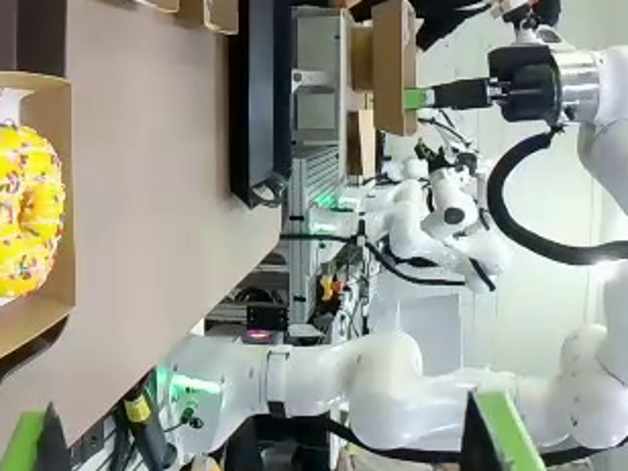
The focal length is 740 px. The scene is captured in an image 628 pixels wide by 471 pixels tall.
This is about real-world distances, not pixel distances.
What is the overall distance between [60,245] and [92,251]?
0.376 feet

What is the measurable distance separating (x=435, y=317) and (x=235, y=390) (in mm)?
1891

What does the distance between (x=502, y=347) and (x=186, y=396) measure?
11.272 feet

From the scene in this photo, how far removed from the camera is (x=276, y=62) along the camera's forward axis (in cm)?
108.2

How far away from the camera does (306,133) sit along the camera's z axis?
2.85m

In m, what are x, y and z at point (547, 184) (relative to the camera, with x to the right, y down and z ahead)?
(1.556, -0.322, 4.754)

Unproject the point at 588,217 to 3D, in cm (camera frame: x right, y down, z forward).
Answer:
(182.1, -10.0, 469.0)

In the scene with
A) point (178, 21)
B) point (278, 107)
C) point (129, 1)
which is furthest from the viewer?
point (278, 107)

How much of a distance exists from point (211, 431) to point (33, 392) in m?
0.71

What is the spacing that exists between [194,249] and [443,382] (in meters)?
0.46

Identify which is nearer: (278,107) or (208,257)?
(208,257)

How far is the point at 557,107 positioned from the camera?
0.80m

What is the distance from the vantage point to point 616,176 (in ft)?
2.64

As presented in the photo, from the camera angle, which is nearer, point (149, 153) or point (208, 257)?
point (149, 153)

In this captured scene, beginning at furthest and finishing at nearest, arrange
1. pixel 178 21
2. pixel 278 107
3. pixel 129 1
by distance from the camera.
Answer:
pixel 278 107 > pixel 178 21 > pixel 129 1

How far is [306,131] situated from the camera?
2851mm

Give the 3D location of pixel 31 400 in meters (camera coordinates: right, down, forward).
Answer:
(-0.183, 0.111, 0.454)

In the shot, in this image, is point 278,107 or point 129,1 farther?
point 278,107

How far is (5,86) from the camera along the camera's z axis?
38.0 cm

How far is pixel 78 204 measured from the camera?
1.723 ft

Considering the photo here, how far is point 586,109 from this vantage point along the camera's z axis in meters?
0.81

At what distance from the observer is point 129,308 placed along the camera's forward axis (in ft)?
2.06

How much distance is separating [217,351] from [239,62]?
463mm
